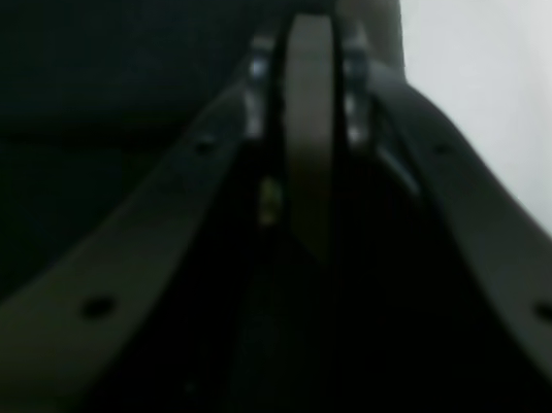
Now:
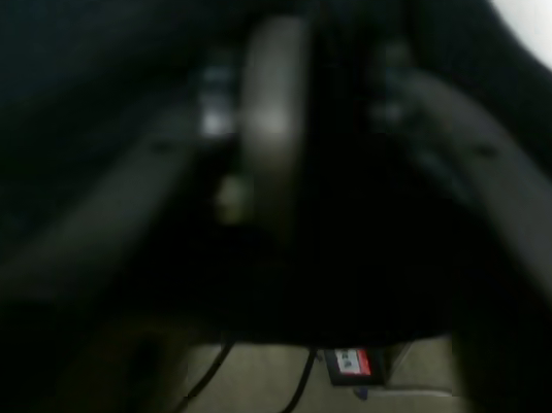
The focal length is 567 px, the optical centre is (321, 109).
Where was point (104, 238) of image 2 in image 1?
on the gripper
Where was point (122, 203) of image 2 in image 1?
on the gripper
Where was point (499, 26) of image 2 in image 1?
out of view
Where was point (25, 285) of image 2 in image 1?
on the gripper
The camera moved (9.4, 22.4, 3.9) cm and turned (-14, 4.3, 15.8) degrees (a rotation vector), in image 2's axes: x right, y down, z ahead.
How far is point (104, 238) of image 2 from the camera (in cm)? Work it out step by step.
Same point in image 1: it moves with the camera, so can't triangulate
Depth by eye ≈ 6.8 cm
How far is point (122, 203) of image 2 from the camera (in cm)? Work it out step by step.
Same point in image 1: it moves with the camera, so can't triangulate
Depth by eye ≈ 7.4 cm
